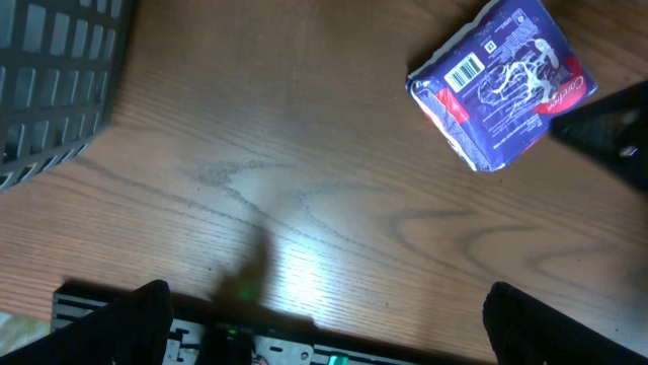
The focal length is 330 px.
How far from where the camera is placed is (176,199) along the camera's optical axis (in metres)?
0.360

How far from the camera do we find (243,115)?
1.127ft

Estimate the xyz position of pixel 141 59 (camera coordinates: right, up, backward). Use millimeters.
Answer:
(-183, 123, -323)

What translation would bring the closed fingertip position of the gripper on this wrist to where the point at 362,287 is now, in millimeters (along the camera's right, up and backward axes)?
(47, -94, -310)

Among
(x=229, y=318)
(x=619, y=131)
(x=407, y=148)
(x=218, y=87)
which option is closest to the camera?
(x=619, y=131)

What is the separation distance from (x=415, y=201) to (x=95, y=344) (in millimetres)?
351

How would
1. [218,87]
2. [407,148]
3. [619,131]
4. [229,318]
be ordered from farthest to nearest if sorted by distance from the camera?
[229,318]
[407,148]
[218,87]
[619,131]

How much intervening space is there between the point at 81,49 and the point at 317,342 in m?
0.375

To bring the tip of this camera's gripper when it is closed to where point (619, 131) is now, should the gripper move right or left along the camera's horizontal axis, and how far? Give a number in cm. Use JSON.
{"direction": "right", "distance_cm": 18.1}

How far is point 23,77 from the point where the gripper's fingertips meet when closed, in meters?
0.223

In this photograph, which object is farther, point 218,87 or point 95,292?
point 95,292

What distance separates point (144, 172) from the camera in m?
0.350

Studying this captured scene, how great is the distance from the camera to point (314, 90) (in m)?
0.343

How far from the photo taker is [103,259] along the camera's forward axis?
370mm

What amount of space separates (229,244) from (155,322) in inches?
11.80

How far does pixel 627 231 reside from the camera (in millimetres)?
414

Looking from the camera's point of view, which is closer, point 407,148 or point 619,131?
point 619,131

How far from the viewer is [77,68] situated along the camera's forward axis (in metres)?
0.243

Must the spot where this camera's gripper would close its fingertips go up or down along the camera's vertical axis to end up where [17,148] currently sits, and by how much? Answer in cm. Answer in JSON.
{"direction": "up", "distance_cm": 5.6}

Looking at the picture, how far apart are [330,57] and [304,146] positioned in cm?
9.6

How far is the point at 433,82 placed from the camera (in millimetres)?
304

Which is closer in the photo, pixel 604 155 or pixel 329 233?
pixel 604 155

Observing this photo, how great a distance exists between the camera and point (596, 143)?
218mm

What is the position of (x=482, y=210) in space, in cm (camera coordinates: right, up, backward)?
(18.7, -3.2, -39.1)

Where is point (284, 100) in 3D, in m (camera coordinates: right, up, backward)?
(-0.044, 0.086, -0.343)

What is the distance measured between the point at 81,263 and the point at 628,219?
0.662 meters
